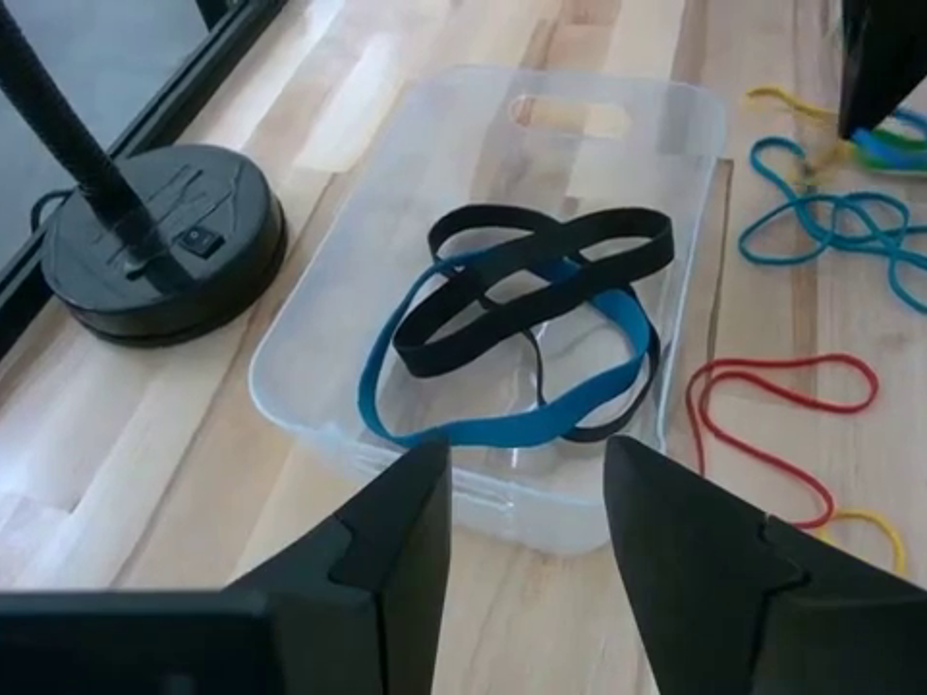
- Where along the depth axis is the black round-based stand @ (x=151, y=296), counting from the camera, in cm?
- Depth: 30.6 cm.
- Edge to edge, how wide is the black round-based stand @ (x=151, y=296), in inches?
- I'd put it at 4.6 in.
